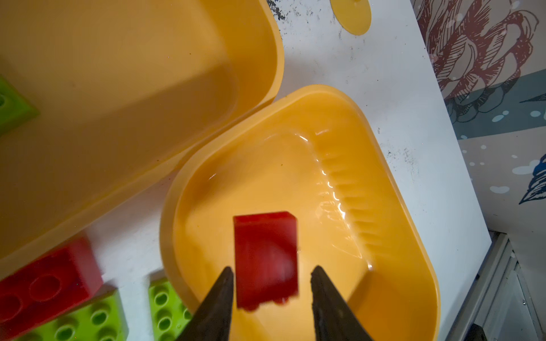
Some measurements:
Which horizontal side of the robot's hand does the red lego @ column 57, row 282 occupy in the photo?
left

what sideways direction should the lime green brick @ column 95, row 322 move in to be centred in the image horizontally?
right

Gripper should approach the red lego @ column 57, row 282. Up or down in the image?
down

